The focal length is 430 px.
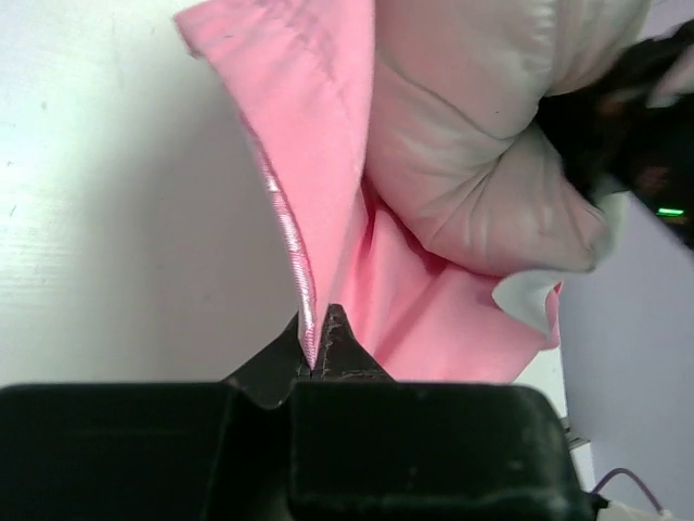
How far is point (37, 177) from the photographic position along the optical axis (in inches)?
11.90

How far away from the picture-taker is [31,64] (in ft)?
1.013

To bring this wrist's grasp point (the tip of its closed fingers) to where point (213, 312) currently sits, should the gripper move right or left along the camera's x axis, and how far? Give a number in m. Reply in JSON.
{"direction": "left", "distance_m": 0.104}

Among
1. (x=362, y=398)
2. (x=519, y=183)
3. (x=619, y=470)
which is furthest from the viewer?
(x=619, y=470)

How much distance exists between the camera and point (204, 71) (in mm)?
394

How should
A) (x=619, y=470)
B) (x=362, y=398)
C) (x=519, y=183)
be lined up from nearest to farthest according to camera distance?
1. (x=362, y=398)
2. (x=519, y=183)
3. (x=619, y=470)

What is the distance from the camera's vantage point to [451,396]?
34 millimetres

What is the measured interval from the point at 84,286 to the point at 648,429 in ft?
2.751

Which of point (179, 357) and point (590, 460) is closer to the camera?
point (179, 357)

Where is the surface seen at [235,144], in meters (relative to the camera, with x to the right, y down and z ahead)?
(-0.098, -0.114, 0.403)

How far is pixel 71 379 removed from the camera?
0.299 metres

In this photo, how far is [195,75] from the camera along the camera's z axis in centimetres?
38.8

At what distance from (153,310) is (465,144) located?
0.864ft

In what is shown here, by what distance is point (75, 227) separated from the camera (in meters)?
0.313

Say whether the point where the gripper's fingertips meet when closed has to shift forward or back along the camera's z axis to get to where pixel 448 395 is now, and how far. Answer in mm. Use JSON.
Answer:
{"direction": "back", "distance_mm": 115}

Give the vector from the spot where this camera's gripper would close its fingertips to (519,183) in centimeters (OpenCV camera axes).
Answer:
(12.3, -6.9, 12.5)

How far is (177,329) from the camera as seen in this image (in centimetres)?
34.9

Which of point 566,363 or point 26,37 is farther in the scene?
point 566,363

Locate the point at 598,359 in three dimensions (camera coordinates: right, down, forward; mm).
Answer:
(466, 171, 758)

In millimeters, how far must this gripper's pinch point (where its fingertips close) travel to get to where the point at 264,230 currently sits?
273

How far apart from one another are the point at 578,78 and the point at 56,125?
1.148ft

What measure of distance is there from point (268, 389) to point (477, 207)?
0.237 metres

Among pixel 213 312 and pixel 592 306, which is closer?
pixel 213 312

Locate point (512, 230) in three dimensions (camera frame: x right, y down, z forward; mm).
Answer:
(111, -22, 272)

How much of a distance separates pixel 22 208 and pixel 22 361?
4.15 inches

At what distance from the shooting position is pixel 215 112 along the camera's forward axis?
395 millimetres
